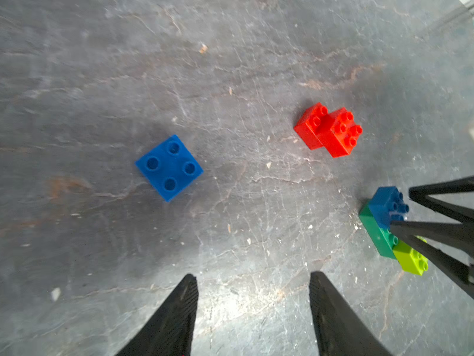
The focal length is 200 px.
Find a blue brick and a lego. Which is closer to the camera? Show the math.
Blue brick: pixel (387, 205), depth ≈ 21.4 cm
Lego: pixel (170, 167), depth ≈ 13.3 cm
Compare the depths: 13.3 < 21.4
Answer: lego
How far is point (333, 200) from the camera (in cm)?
22.6
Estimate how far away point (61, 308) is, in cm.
11.6
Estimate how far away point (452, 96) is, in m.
0.416
